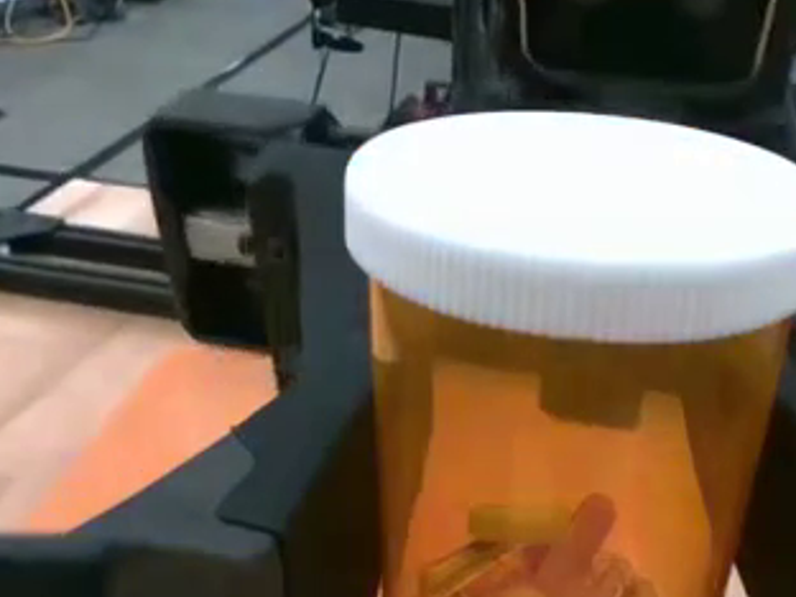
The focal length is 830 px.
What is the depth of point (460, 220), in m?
0.064
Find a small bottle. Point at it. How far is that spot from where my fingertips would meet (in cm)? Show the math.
Where the fingertips would meet: pixel (553, 370), depth ≈ 11.0 cm
Small bottle: pixel (590, 246), depth ≈ 6.2 cm
Forward = object depth − fingertip depth = 6.2 − 11.0 = -4.8 cm
Right of the fingertips ≈ -0.2 cm
Down from the fingertips ≈ -1.7 cm
Total distance = √(forward² + right² + down²) = √((-4.8)² + (-0.2)² + (-1.7)²) = 5.1 cm
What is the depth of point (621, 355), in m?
0.064
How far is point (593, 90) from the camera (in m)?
0.150
